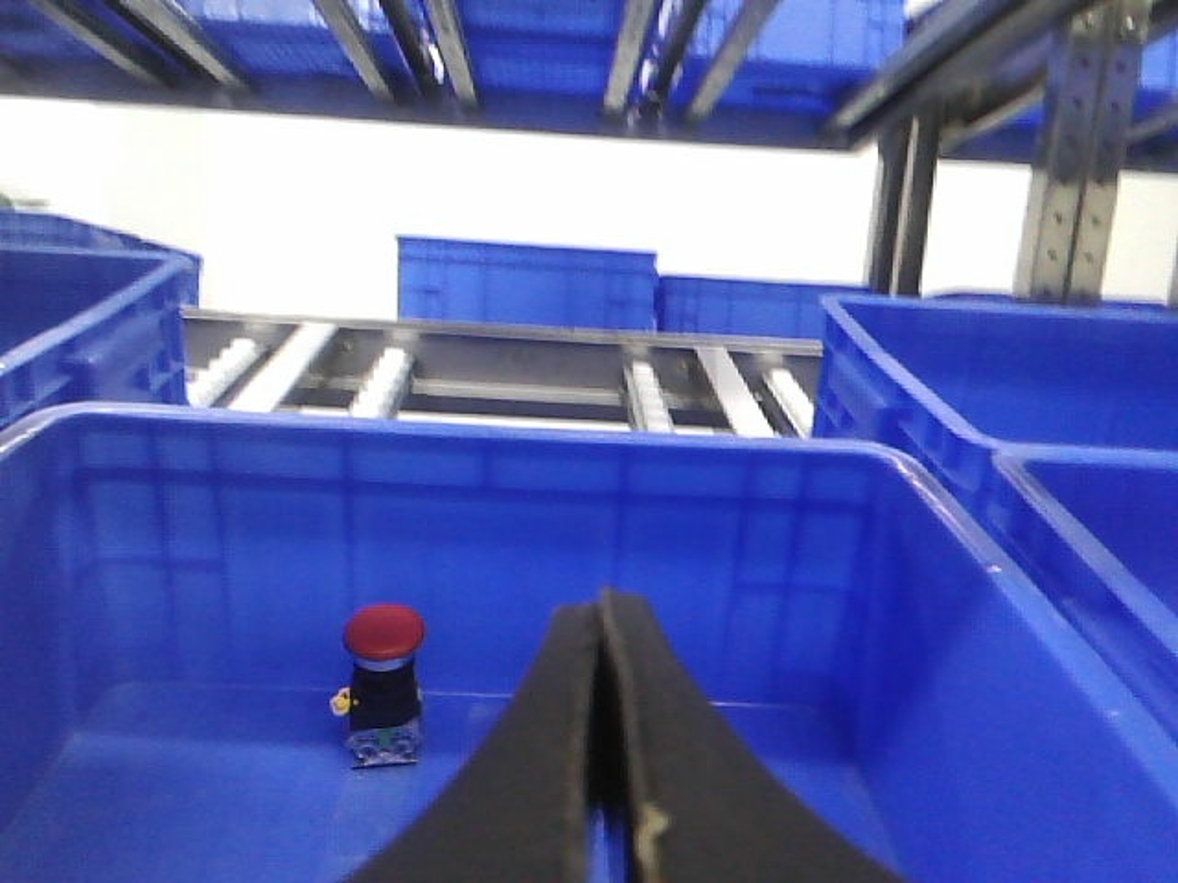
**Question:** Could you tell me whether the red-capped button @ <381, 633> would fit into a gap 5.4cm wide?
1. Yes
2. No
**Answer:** 1

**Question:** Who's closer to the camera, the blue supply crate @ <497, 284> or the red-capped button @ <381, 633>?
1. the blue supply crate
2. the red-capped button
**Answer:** 2

